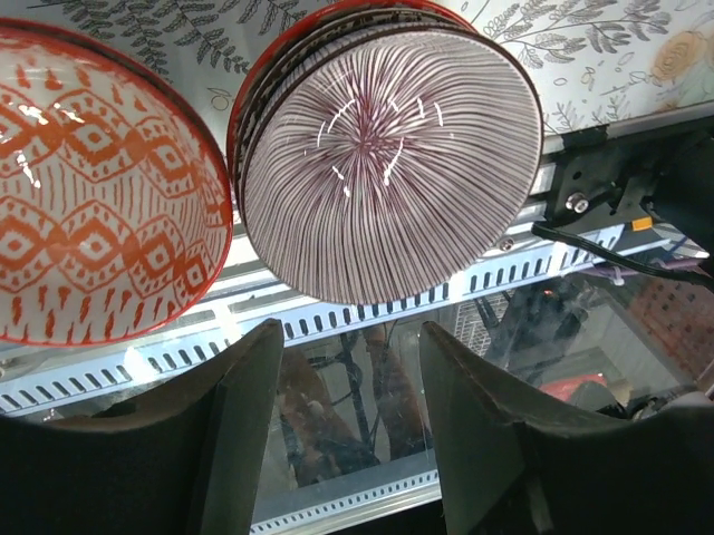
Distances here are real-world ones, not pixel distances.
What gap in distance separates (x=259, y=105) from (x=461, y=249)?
0.102 metres

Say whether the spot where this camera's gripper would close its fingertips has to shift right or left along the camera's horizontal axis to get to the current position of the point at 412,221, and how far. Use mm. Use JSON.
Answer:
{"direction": "right", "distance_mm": 28}

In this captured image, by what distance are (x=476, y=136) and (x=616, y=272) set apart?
28.2 cm

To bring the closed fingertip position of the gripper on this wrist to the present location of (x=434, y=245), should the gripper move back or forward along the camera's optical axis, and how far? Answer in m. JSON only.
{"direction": "forward", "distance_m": 0.040}

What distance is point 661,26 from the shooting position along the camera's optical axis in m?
0.231

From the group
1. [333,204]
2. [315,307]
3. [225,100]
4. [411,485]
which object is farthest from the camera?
[411,485]

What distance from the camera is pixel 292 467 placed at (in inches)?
17.94

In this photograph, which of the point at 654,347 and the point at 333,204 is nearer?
the point at 333,204

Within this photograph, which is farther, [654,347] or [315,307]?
[654,347]

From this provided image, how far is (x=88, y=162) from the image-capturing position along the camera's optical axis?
0.181 m

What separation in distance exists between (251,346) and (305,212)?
0.205 feet

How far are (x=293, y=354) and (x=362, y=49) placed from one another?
0.246 meters

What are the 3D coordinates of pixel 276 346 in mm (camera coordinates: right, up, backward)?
(-27, -24, -146)

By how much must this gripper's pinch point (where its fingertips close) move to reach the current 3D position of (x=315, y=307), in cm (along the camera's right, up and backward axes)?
(-2.5, -0.4, -15.4)

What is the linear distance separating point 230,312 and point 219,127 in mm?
125

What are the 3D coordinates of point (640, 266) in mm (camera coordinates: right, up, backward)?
(186, 5, -279)

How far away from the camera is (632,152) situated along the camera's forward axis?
272mm

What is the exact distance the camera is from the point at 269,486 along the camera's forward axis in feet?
1.555

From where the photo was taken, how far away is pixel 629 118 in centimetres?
26.9

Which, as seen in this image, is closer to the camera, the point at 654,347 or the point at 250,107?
the point at 250,107

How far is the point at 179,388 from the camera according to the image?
0.089 meters

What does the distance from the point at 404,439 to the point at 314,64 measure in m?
0.430

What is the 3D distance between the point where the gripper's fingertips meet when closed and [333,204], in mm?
51

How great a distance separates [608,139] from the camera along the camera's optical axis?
0.269m

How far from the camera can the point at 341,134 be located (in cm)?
15.6

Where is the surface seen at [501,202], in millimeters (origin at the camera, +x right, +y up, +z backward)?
(59, 29, -176)

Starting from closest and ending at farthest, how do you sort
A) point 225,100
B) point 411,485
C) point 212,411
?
1. point 212,411
2. point 225,100
3. point 411,485
